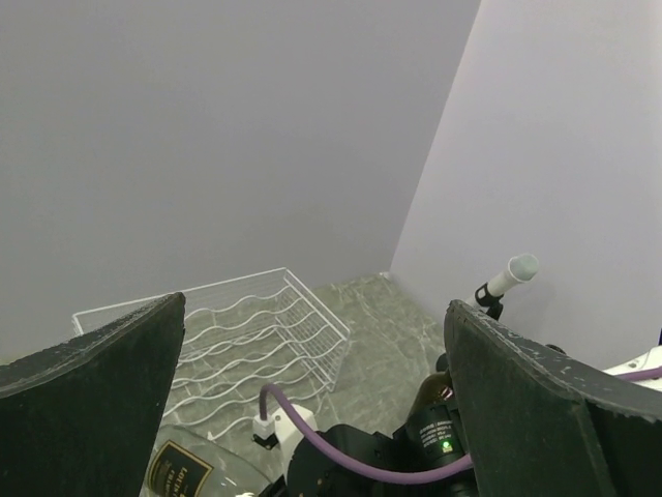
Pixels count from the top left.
Q1. What depth does the camera see the surface at (597,464) at?
A1. It's roughly 6.5 centimeters from the lens.

Q2. How far are the surface at (178,390) and the surface at (624,407) from each other?
A2. It comes to 77.0 centimeters.

Q3. What's the camera's distance to the surface at (178,390)?
A3. 74.0 centimeters.

Q4. Of the surface at (624,407) and the surface at (318,62), which is a longer way from the camera?
A4. The surface at (318,62), by depth.

Q5. For the surface at (590,177) and the surface at (491,165), which is farther from the camera?
A5. It would be the surface at (491,165).

Q6. What is the depth value of the surface at (506,172)?
A6. Looks like 92.9 centimeters.

Q7. Estimate the true distance between the surface at (597,464) and the surface at (491,165).
A7. I'd say 96.2 centimeters.

